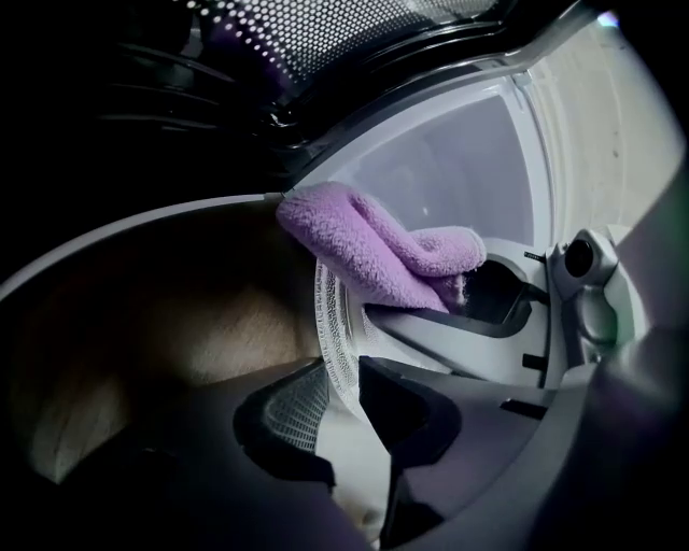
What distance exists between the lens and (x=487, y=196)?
0.214 m

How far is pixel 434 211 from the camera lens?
0.353 m

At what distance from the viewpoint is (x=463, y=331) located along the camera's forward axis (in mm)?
79

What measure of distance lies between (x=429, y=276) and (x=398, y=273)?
0.87 inches

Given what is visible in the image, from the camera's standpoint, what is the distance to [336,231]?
0.070 m

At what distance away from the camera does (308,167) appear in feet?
0.344

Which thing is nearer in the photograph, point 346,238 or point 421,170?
point 346,238

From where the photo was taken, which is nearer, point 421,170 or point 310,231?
point 310,231

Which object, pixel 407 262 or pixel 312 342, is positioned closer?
pixel 407 262

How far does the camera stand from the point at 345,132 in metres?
0.082

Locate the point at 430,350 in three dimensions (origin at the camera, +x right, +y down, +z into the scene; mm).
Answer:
(50, 42, 84)

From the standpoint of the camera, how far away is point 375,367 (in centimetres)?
6.6

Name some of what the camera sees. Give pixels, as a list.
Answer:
- plate (335,335)

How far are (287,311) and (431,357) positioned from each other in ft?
0.318

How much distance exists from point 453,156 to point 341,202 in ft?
1.082

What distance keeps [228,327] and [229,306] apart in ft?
0.037

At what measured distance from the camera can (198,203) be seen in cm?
6.1

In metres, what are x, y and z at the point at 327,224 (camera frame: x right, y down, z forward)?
(-0.007, -0.023, 0.068)
